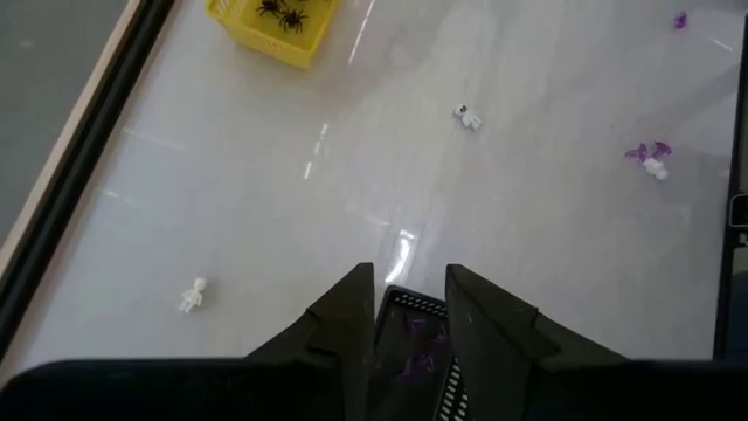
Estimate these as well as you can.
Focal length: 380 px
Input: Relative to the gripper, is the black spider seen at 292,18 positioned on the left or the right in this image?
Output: Left.
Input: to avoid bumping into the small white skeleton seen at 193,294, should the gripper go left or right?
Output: Right.
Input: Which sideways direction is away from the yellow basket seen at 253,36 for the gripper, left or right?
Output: Right.
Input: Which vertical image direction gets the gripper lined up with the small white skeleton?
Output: Down.
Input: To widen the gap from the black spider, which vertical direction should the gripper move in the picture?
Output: Down.
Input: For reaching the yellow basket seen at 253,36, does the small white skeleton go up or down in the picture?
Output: Up.
